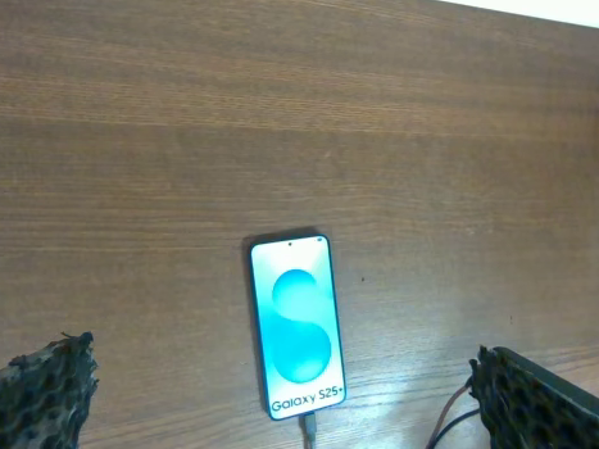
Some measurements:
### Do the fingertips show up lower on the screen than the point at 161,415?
No

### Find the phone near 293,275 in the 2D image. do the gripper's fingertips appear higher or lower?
Lower

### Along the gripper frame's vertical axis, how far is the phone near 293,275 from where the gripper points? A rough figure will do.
14 cm down

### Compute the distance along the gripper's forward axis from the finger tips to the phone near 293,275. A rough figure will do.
Roughly 24 cm

